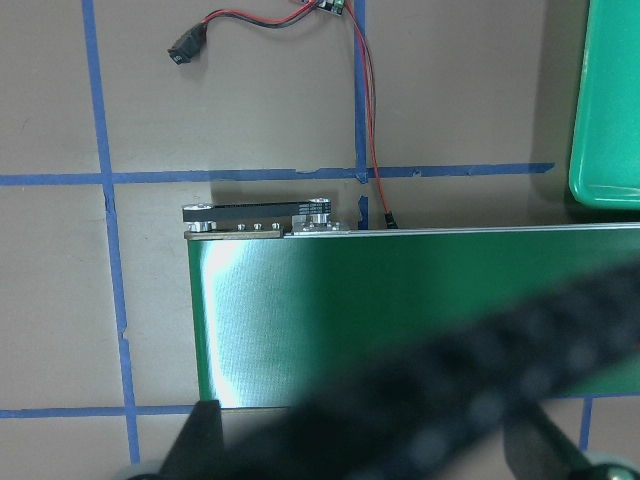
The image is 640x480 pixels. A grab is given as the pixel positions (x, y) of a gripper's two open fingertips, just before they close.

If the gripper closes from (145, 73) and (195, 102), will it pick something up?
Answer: No

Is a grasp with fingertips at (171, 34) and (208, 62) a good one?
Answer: Yes

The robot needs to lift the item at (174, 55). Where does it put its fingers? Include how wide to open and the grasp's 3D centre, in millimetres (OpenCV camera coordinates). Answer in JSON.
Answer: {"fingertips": [[175, 30], [208, 61]], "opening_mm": 38, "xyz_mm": [-115, -173, 408]}

